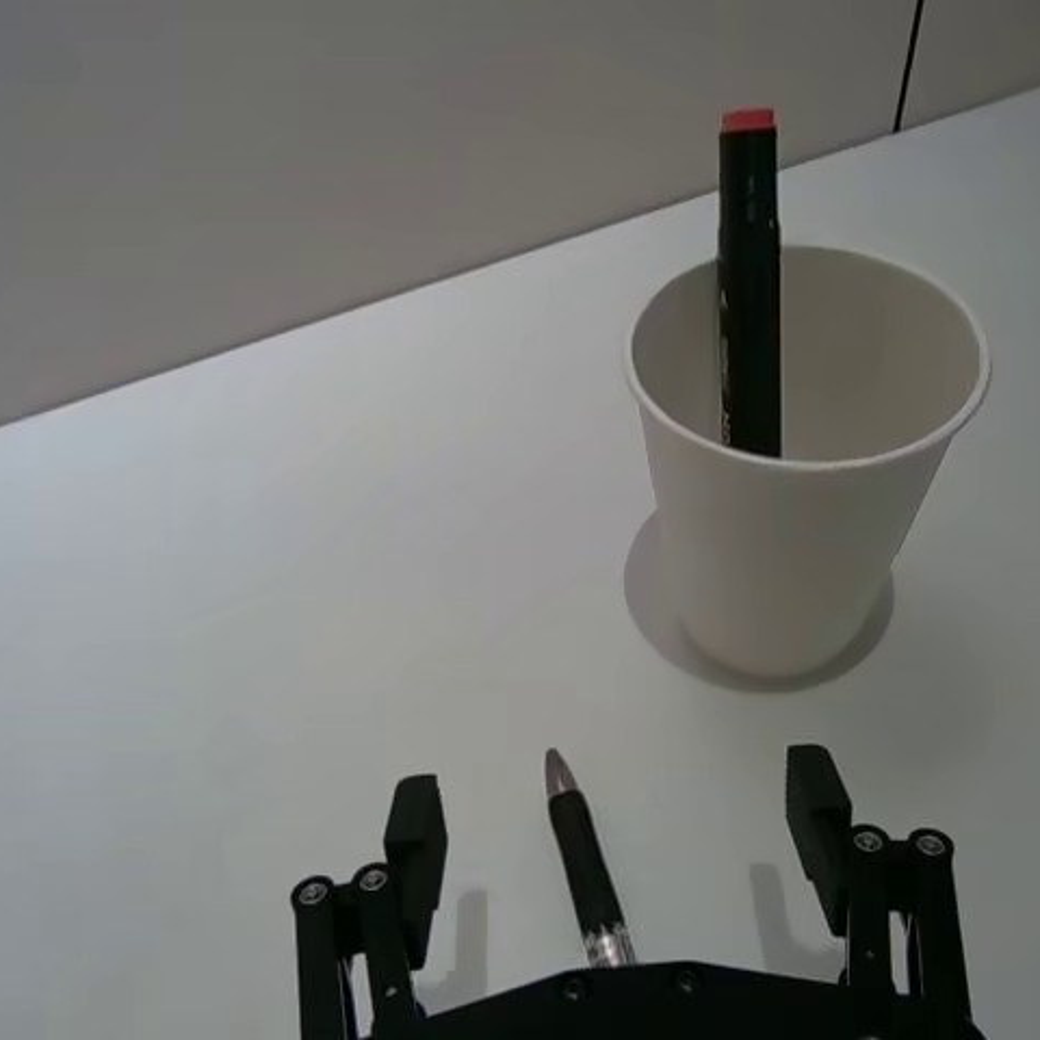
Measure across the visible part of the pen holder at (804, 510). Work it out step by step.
True size ≈ 12.0 cm
Edge pixels: (675, 611), (867, 254)
Size in pixels = √((867 - 675)² + (611 - 254)²) = 405 px
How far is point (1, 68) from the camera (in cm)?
30.6
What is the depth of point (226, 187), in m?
0.371
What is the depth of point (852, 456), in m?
0.264
